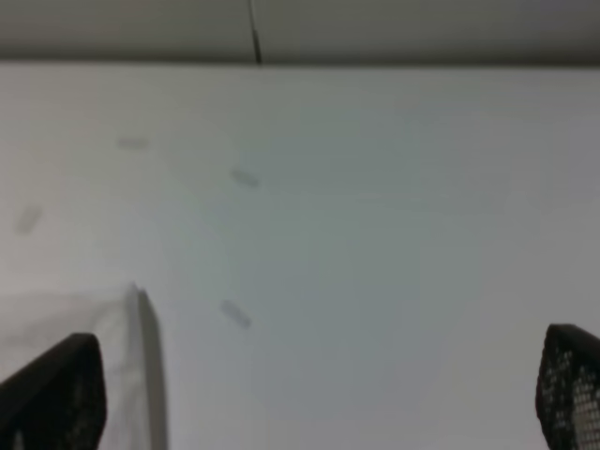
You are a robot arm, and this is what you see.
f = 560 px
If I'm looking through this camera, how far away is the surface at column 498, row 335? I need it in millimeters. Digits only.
431
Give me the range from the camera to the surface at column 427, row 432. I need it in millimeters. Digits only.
397
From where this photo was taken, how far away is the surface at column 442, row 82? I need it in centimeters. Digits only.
56.2
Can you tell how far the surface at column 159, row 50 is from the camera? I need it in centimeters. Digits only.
59.4
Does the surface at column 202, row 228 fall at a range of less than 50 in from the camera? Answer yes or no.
yes
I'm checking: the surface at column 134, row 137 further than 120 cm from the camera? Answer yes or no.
no
